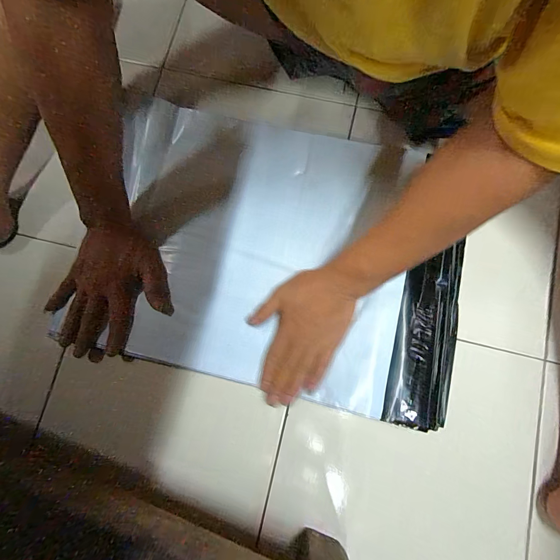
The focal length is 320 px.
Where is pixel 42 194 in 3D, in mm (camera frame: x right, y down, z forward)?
(-346, -124, 463)

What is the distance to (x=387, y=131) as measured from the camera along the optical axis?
447 mm

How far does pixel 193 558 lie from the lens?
34.4 centimetres

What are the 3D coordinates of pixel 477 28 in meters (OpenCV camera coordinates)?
(0.128, -0.163, 0.207)

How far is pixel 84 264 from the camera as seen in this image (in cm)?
40.4

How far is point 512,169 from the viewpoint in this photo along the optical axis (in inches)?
9.23

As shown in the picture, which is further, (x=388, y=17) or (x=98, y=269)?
(x=98, y=269)

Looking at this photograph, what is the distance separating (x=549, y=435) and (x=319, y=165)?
439mm

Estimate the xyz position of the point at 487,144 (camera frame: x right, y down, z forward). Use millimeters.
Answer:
(163, -107, 251)

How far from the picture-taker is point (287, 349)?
38.2 cm

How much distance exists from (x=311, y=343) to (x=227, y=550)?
0.242m

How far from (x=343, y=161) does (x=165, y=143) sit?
250 millimetres

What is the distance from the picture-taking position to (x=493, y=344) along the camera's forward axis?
457 mm

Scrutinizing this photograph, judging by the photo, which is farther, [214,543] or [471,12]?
[214,543]

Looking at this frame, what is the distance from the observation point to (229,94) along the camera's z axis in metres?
0.467

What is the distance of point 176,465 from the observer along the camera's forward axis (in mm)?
388

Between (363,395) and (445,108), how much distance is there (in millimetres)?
364

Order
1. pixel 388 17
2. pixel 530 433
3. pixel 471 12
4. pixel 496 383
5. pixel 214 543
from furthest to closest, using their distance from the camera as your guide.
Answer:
pixel 496 383
pixel 530 433
pixel 214 543
pixel 388 17
pixel 471 12

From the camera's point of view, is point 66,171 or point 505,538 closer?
point 505,538

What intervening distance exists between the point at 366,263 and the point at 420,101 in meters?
0.251

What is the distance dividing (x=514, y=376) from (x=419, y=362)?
163 mm

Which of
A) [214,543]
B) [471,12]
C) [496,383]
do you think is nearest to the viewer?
[471,12]

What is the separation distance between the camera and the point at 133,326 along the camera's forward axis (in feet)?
1.354
